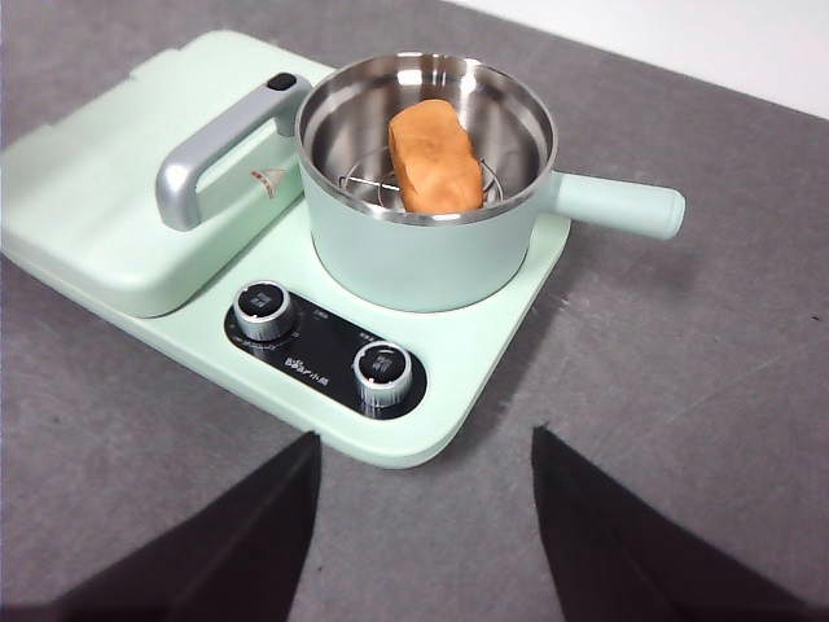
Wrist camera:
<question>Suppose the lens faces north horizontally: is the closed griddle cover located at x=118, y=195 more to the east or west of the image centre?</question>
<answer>west</answer>
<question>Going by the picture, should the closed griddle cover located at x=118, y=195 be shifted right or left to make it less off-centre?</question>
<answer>right</answer>
